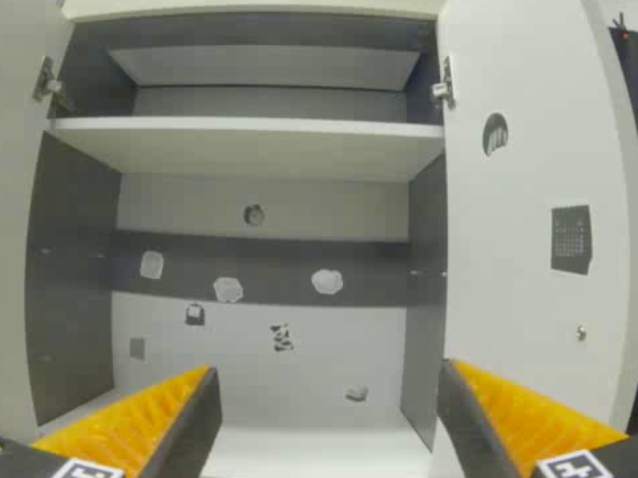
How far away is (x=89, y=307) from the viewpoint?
0.588 meters

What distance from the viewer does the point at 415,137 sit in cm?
45.0

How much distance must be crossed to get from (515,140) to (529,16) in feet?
0.333

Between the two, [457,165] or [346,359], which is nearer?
[457,165]

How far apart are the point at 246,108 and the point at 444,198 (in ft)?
1.345

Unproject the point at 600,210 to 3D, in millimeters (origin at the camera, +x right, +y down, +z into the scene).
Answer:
(138, -12, 176)

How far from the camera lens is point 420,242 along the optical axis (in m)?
0.608

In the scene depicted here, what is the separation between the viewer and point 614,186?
0.164 m

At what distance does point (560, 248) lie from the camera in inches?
8.43

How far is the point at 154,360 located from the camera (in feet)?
2.185

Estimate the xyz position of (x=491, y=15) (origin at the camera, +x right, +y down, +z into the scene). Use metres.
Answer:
(0.146, -0.209, 0.289)

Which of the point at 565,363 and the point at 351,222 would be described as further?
the point at 351,222

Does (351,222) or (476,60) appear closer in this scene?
(476,60)

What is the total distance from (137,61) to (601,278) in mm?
692

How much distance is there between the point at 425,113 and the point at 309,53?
20.0 centimetres

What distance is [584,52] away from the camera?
17.5 centimetres

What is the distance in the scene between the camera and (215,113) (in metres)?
0.705
